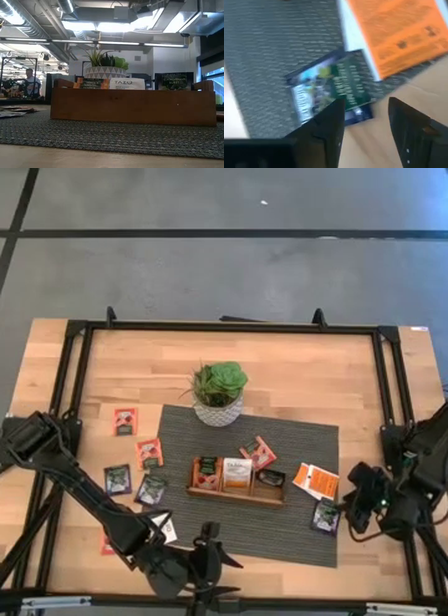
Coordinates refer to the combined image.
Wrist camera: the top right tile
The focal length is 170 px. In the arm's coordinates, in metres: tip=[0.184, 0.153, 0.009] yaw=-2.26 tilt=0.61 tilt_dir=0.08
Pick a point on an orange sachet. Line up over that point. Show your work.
Orange sachet: pixel (400, 26)
Where the gripper would land: (376, 102)
Gap right in the picture ≈ 0.019 m
Gap up in the picture ≈ 0.054 m
Picture right, in the arm's axes = (cos(yaw), sin(yaw)) = (cos(-2.26), sin(-2.26)) = (-0.636, -0.772)
Picture up, in the arm's axes = (-sin(yaw), cos(yaw)) = (0.772, -0.636)
Move = gap right × picture right + gap up × picture up = 0.019 × (-0.636, -0.772) + 0.054 × (0.772, -0.636) = (0.030, -0.049) m
Target = tip + move = (0.184, 0.153) + (0.030, -0.049) = (0.214, 0.104) m
Length of the move = √(0.030² + (-0.049)²) = 0.057 m
Lined up before the move (within 0.02 m)? 0.057 ≥ 0.02, so no
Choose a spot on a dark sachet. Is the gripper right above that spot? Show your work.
Dark sachet: pixel (329, 88)
Where the gripper would land: (376, 102)
Gap right in the picture ≈ -0.041 m
Gap up in the picture ≈ 0.010 m
Picture right, in the arm's axes = (cos(yaw), sin(yaw)) = (cos(-2.26), sin(-2.26)) = (-0.636, -0.772)
Picture up, in the arm's axes = (-sin(yaw), cos(yaw)) = (0.772, -0.636)
Move = gap right × picture right + gap up × picture up = -0.041 × (-0.636, -0.772) + 0.010 × (0.772, -0.636) = (0.034, 0.025) m
Target = tip + move = (0.184, 0.153) + (0.034, 0.025) = (0.218, 0.178) m
Length of the move = √(0.034² + 0.025²) = 0.042 m
Lined up (within 0.02 m)? 0.042 ≥ 0.02, so no
